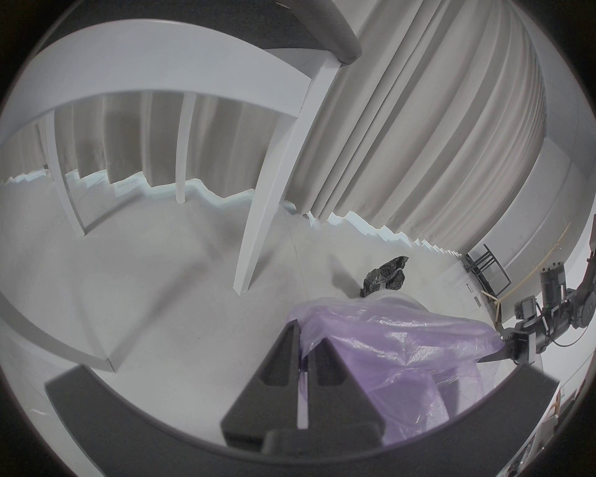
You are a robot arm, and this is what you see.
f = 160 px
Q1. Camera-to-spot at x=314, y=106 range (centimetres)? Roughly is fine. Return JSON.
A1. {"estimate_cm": 13}

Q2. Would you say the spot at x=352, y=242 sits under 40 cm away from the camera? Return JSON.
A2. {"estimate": false}

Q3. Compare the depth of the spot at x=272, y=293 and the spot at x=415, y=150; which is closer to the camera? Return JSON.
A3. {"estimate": "spot at x=272, y=293"}

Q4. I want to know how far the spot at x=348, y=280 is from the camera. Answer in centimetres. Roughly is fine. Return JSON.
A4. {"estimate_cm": 52}

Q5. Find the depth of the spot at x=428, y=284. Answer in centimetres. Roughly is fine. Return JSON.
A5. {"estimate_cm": 75}

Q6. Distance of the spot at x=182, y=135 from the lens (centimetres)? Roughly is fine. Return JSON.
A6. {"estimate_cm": 32}

